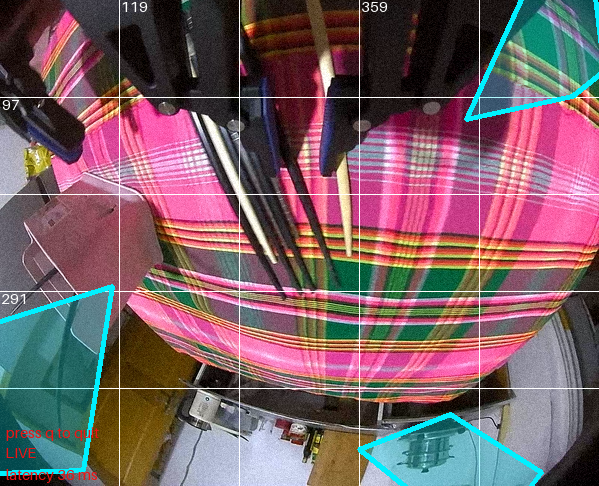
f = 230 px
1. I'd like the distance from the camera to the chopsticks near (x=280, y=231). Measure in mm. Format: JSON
{"answer_mm": 159}
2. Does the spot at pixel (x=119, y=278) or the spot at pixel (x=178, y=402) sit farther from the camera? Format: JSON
{"answer": "spot at pixel (x=178, y=402)"}
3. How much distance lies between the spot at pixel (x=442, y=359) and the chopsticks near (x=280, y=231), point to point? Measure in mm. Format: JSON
{"answer_mm": 265}
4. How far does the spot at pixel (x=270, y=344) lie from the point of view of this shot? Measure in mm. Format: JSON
{"answer_mm": 266}
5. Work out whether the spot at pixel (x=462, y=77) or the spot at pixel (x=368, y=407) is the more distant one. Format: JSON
{"answer": "spot at pixel (x=368, y=407)"}
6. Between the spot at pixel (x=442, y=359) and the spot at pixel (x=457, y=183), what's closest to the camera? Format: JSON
{"answer": "spot at pixel (x=457, y=183)"}
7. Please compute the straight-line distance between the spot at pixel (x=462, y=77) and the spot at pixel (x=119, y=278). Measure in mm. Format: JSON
{"answer_mm": 264}
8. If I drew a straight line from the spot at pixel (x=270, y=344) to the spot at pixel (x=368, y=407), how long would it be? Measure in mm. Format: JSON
{"answer_mm": 1203}
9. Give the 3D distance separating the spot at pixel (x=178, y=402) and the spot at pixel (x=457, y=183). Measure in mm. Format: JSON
{"answer_mm": 1561}
